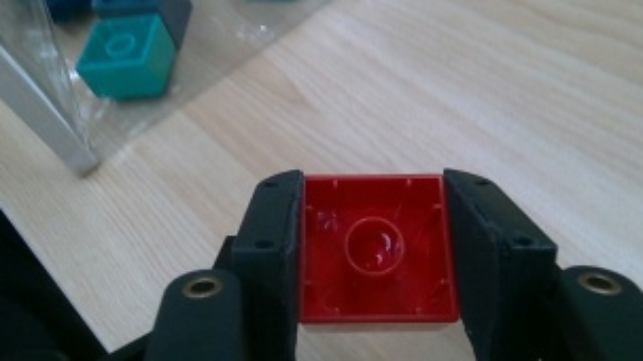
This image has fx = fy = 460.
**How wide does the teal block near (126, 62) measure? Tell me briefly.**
Best guess: 0.041 m.

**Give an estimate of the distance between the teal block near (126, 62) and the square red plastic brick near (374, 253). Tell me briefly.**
Roughly 0.149 m.

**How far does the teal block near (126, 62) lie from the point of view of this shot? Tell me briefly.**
0.196 m or so.

